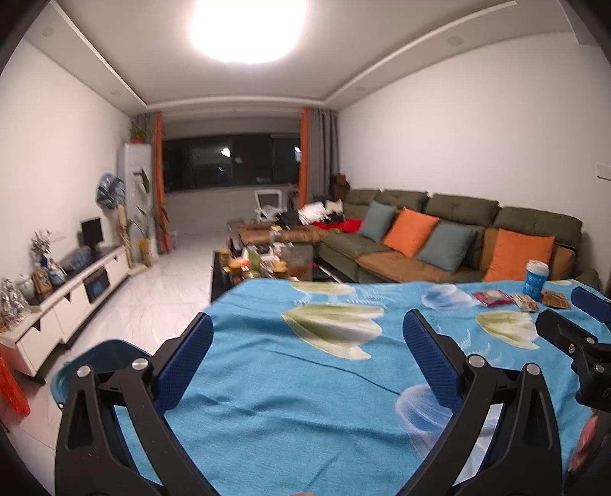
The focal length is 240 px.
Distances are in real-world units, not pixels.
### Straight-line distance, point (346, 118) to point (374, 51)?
around 1.60 metres

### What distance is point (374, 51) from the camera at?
around 1.76 metres

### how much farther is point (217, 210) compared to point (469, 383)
around 4.38 metres

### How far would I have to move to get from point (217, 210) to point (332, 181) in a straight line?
around 2.37 metres

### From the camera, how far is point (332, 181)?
around 3.60 metres

